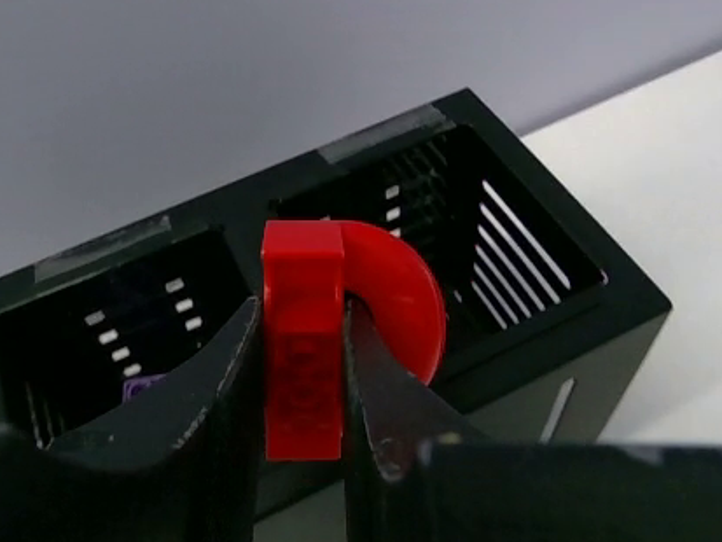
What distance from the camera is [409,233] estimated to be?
0.889ft

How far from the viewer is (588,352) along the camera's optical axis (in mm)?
187

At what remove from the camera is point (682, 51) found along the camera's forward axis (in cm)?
43.2

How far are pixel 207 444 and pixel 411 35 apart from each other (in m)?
0.278

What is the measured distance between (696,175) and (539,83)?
10.1 cm

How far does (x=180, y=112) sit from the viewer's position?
0.289m

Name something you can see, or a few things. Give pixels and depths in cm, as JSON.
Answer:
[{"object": "red lego", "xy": [305, 333], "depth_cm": 12.8}, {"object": "black container", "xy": [597, 306], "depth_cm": 19.2}]

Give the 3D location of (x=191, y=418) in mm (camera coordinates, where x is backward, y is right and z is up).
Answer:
(-84, -21, -18)

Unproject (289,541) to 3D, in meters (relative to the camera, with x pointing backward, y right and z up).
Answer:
(-0.189, -0.020, -0.073)

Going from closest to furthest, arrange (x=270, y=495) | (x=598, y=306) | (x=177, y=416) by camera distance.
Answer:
(x=177, y=416)
(x=270, y=495)
(x=598, y=306)

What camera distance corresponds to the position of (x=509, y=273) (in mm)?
260

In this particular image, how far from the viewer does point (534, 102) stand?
1.311 feet

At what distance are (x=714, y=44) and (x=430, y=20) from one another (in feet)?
0.771

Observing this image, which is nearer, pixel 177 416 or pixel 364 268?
pixel 177 416

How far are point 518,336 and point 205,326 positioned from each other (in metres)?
0.120

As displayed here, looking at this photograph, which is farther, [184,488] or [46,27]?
[46,27]

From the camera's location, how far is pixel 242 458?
94 mm

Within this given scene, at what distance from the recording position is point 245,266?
0.208m
